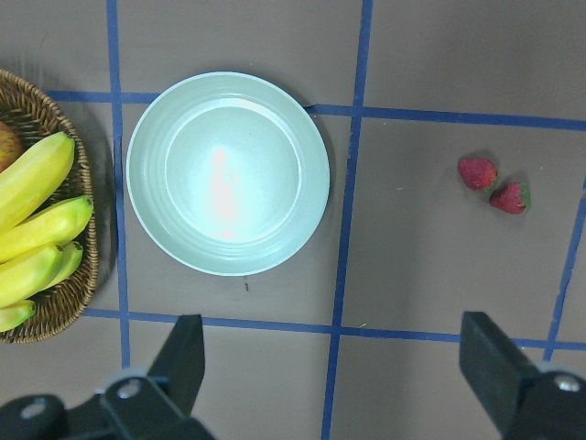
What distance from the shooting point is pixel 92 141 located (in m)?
0.434

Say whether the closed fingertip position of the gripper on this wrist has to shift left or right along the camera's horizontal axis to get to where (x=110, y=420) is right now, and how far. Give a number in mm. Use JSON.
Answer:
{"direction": "left", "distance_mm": 52}

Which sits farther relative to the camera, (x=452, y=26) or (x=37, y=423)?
(x=452, y=26)

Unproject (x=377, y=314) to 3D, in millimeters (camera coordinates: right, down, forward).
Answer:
(85, 106, 473)

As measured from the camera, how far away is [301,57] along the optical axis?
0.408 m

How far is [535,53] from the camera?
402 millimetres

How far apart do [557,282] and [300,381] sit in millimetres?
302

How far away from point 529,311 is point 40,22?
0.579 meters

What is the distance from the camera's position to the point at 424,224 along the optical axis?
17.55 inches

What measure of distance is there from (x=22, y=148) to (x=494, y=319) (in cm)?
51.5

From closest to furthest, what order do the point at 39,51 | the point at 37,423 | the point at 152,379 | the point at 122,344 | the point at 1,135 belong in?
the point at 37,423, the point at 152,379, the point at 1,135, the point at 39,51, the point at 122,344

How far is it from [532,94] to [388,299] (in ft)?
0.818

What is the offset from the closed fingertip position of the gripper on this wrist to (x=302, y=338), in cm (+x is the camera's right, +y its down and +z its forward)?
(-0.9, 9.7, 32.3)

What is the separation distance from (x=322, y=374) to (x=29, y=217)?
344 millimetres

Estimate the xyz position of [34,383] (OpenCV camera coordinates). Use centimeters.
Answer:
(-31.8, 19.7, 50.9)

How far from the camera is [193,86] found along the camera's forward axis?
15.61 inches

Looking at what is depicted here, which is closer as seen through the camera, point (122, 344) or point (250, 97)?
point (250, 97)

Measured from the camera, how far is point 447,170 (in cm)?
43.1

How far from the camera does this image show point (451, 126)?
42.1 cm

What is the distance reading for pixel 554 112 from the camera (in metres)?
0.415

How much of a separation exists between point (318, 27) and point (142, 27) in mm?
167

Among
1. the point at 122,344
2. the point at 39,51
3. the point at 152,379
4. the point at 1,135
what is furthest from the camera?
the point at 122,344

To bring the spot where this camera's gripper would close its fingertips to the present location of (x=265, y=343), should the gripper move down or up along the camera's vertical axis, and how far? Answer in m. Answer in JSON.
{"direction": "down", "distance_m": 0.102}

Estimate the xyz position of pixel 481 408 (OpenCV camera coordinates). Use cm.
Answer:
(21.1, 22.2, 49.9)

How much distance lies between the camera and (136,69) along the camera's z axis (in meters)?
0.415

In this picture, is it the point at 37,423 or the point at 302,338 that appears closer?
the point at 37,423

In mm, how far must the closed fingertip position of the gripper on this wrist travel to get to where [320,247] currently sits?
296
